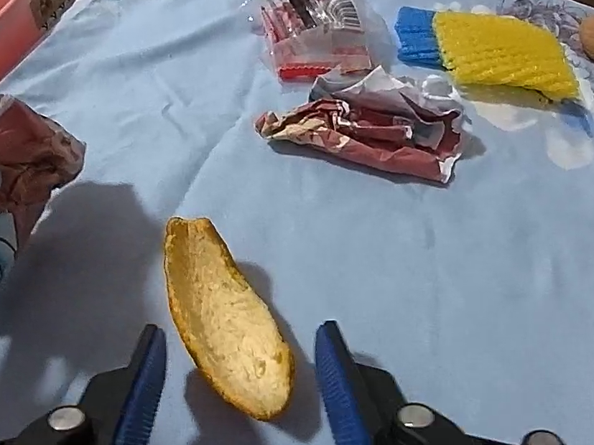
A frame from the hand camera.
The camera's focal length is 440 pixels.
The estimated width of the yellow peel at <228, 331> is three centimetres.
